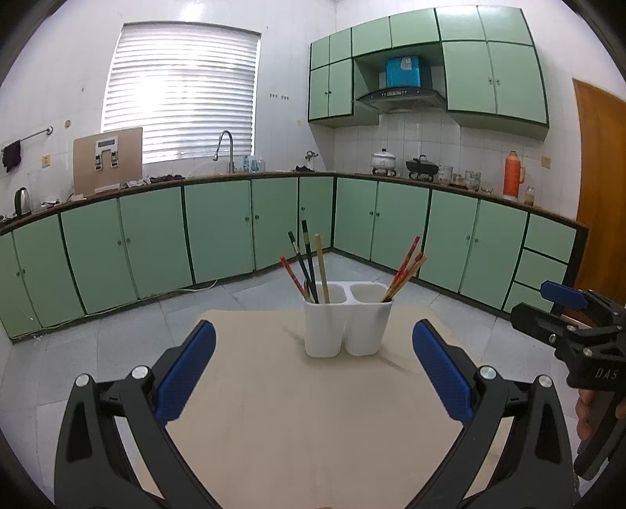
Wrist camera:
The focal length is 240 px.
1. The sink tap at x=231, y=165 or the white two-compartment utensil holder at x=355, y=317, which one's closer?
The white two-compartment utensil holder
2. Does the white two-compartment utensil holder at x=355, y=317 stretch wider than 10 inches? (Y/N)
N
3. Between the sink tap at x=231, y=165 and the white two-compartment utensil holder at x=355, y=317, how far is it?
About 75.2 inches
